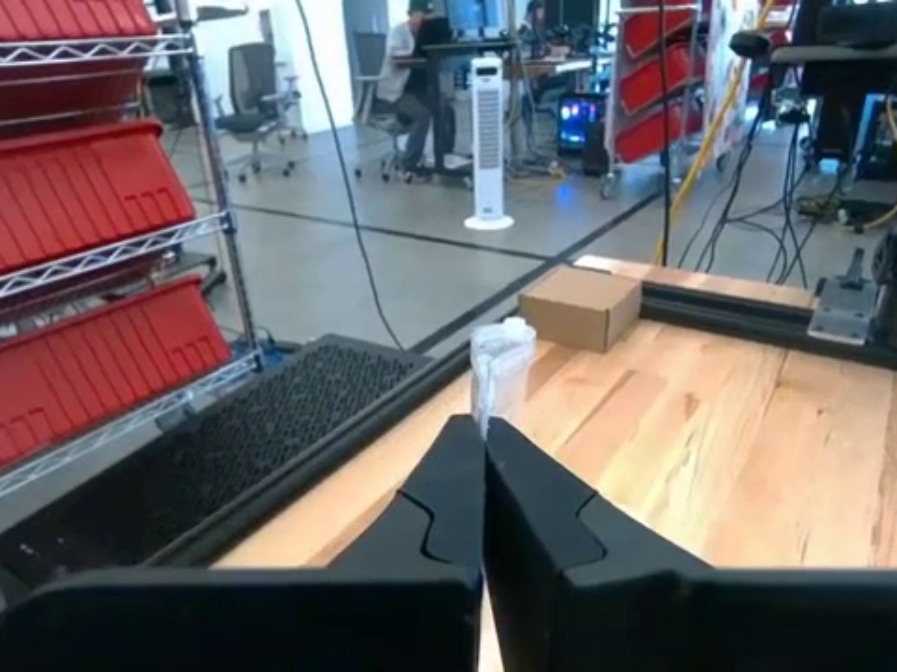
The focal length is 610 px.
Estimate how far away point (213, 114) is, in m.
1.18
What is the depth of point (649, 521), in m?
0.43
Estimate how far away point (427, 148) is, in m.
4.73
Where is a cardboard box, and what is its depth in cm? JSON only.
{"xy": [580, 307], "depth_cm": 64.9}
